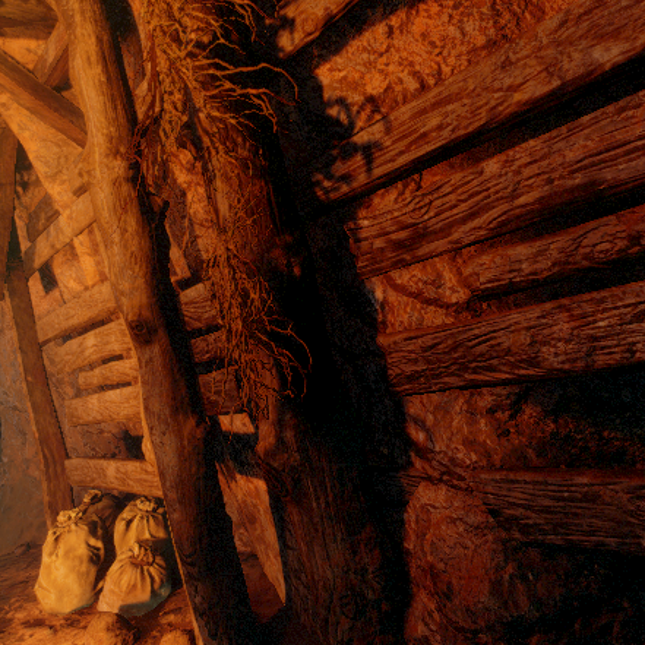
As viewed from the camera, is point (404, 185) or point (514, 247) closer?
point (514, 247)

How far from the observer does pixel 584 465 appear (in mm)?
1709

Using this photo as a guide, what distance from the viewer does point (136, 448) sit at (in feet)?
16.5

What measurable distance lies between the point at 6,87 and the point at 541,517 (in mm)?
3973

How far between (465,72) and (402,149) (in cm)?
32

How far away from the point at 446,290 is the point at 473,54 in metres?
0.86

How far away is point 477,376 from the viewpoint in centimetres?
169

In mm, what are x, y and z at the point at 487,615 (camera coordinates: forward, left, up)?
(1717, -545, -958)

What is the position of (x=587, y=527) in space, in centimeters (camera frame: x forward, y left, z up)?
(154, -80, -61)

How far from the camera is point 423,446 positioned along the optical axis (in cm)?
189

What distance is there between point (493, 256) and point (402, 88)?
749 millimetres

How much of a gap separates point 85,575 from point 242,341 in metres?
3.25

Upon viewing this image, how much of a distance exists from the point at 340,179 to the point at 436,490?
4.12 ft

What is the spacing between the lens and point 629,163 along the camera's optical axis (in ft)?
4.14

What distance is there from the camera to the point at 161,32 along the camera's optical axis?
1875 mm

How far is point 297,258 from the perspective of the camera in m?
1.83

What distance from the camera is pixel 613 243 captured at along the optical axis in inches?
52.6

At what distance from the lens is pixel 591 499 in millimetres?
1514

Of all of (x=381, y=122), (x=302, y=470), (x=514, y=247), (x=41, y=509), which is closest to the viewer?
(x=514, y=247)

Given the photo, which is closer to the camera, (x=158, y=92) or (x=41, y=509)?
(x=158, y=92)

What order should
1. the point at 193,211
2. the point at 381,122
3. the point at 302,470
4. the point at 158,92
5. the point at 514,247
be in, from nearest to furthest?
the point at 514,247, the point at 381,122, the point at 302,470, the point at 158,92, the point at 193,211

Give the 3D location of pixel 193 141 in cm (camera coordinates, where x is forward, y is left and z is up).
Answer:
(188, 54, 77)

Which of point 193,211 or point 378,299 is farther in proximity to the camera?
point 193,211
